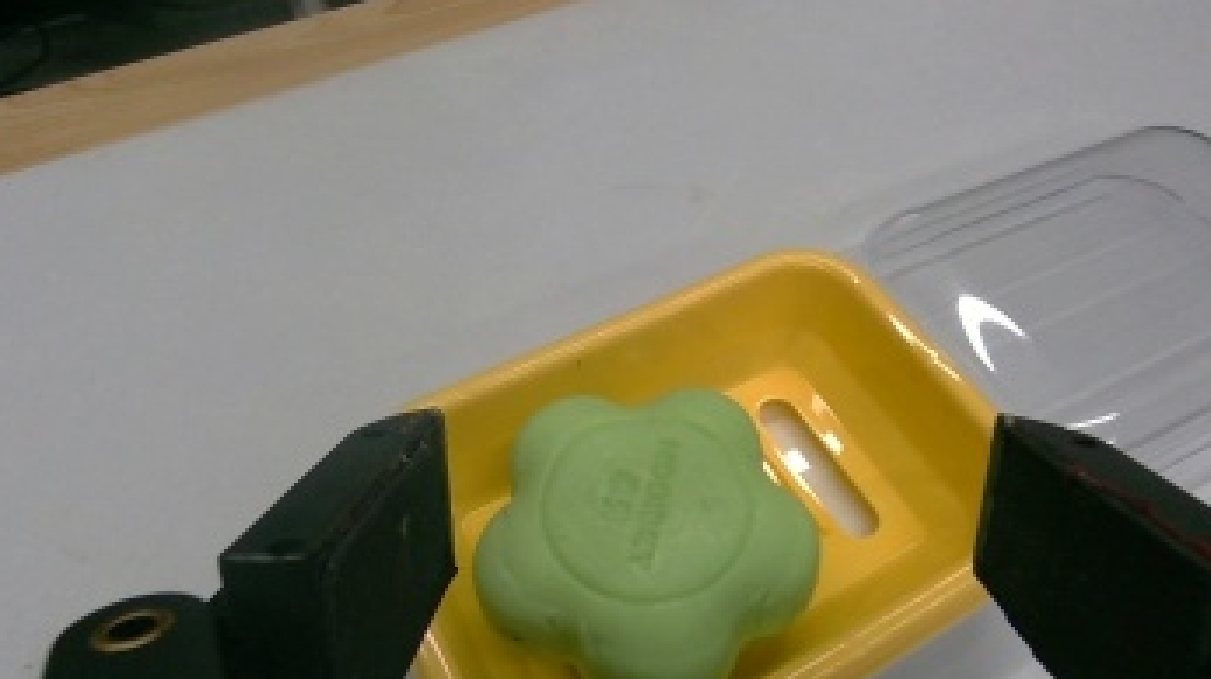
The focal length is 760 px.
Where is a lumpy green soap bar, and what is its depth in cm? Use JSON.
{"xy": [649, 551], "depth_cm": 13.3}
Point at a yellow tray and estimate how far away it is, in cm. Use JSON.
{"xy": [785, 334], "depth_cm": 19.5}
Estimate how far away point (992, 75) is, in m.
0.288
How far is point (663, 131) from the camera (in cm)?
26.6
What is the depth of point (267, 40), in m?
0.318
